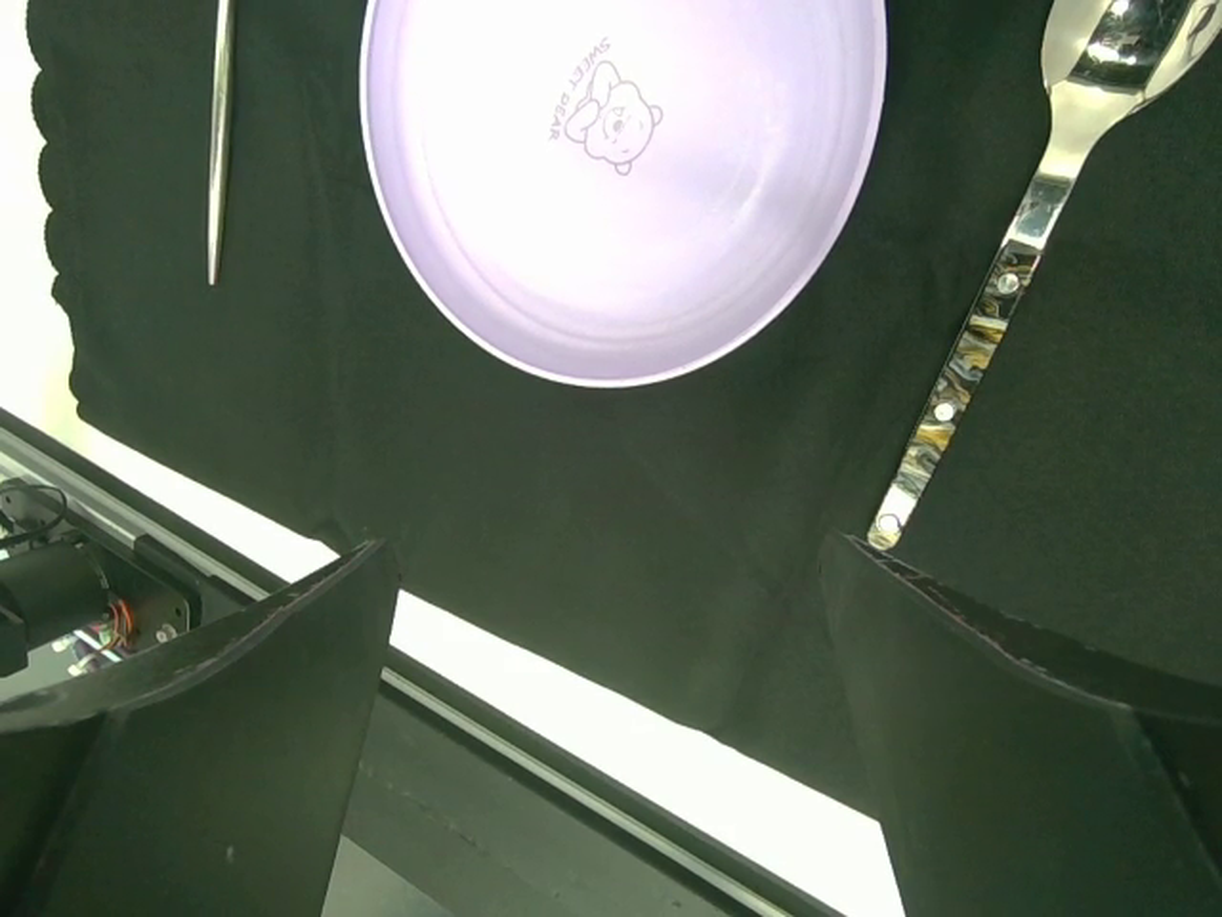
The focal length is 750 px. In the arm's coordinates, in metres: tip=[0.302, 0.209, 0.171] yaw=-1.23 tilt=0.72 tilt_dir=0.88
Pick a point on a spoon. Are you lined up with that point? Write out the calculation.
Spoon: at (1114, 52)
Spot straight below the gripper: (781, 411)
Gap right in the picture ≈ 0.091 m
Gap up in the picture ≈ 0.112 m
Picture right, in the arm's axes = (cos(yaw), sin(yaw)) = (cos(-1.23), sin(-1.23)) = (0.334, -0.942)
Picture up, in the arm's axes = (-sin(yaw), cos(yaw)) = (0.942, 0.334)
Move = gap right * picture right + gap up * picture up = 0.091 * (0.334, -0.942) + 0.112 * (0.942, 0.334) = (0.136, -0.048) m
Target = tip + move = (0.302, 0.209) + (0.136, -0.048) = (0.438, 0.161) m
Length of the move = sqrt(0.136^2 + (-0.048)^2) = 0.144 m
Lined up (within 0.02 m)? 0.144 >= 0.02, so no
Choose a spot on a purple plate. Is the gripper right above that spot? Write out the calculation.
Purple plate: at (617, 182)
Spot straight below the gripper: (781, 411)
Gap right in the picture ≈ -0.066 m
Gap up in the picture ≈ 0.085 m
Picture right, in the arm's axes = (cos(yaw), sin(yaw)) = (cos(-1.23), sin(-1.23)) = (0.334, -0.942)
Picture up, in the arm's axes = (-sin(yaw), cos(yaw)) = (0.942, 0.334)
Move = gap right * picture right + gap up * picture up = -0.066 * (0.334, -0.942) + 0.085 * (0.942, 0.334) = (0.058, 0.091) m
Target = tip + move = (0.302, 0.209) + (0.058, 0.091) = (0.360, 0.300) m
Length of the move = sqrt(0.058^2 + 0.091^2) = 0.108 m
Lined up (within 0.02 m)? 0.108 >= 0.02, so no
